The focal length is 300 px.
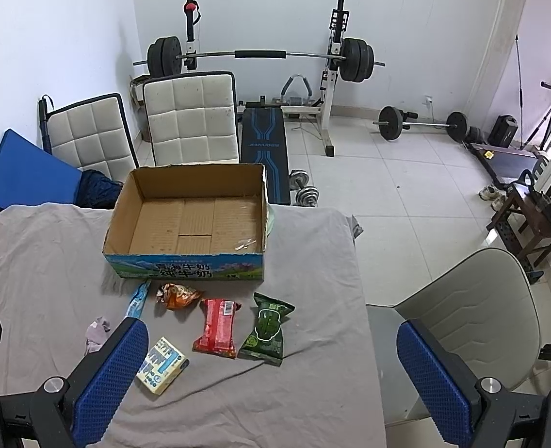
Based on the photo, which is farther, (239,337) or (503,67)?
(503,67)

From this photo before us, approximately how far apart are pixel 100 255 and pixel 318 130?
1.821 m

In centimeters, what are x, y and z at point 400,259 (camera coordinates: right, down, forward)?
(63.1, 18.0, 141.6)

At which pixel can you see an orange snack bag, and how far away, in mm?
(177, 295), 506 mm

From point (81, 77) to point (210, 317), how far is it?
52.08 inches

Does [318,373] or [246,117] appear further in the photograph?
[246,117]

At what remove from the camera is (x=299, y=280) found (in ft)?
1.899

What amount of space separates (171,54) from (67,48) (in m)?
0.672

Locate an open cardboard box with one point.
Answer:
[193,219]

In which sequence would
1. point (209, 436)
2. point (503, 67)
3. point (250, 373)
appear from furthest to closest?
1. point (503, 67)
2. point (250, 373)
3. point (209, 436)

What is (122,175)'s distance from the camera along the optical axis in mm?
1123

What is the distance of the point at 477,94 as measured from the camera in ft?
6.411

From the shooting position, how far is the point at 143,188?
26.22 inches

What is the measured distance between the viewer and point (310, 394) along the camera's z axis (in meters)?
0.430

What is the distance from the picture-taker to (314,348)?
486 mm

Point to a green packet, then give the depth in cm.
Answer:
(267, 328), 47.6 cm

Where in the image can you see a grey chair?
(468, 318)

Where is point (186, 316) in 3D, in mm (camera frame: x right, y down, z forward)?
(-165, 171, 522)

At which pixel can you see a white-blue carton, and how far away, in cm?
[162,364], 41.7 cm

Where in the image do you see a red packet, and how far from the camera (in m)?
(219, 326), 0.488 m

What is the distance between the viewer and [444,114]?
7.095 feet

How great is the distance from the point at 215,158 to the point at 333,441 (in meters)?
1.111

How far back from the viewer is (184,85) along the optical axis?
39.59 inches
